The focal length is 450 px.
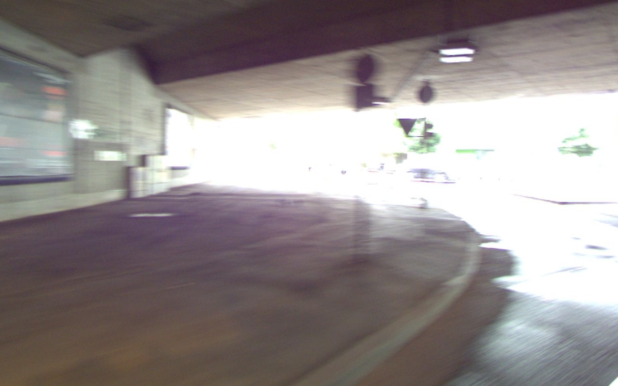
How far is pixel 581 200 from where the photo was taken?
1794 cm

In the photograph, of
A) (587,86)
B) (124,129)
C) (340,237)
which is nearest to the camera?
(340,237)

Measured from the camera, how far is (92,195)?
1277 cm

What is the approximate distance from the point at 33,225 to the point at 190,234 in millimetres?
3358

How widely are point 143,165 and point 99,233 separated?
28.3 ft

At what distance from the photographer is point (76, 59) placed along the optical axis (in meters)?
11.7

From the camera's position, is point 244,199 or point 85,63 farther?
point 244,199

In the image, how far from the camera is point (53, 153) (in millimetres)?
10607

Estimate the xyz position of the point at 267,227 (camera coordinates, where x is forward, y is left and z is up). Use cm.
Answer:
(927, 88, -67)

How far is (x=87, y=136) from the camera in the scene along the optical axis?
12389 millimetres

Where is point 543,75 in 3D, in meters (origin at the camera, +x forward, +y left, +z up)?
(15.54, -7.62, 3.74)

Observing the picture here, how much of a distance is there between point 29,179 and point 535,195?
18747 mm

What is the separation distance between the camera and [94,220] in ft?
31.4

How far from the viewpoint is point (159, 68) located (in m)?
17.2

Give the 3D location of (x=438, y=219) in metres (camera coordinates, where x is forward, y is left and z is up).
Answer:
(11.71, -3.18, -0.62)

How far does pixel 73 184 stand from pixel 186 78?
21.0 feet

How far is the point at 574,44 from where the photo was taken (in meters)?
11.9

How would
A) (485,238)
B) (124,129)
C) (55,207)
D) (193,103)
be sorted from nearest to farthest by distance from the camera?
(485,238), (55,207), (124,129), (193,103)

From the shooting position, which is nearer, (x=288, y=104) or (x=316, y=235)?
(x=316, y=235)

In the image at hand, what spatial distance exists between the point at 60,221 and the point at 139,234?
2551 mm

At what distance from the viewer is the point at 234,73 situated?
15397 millimetres

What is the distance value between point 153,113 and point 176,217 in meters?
8.86
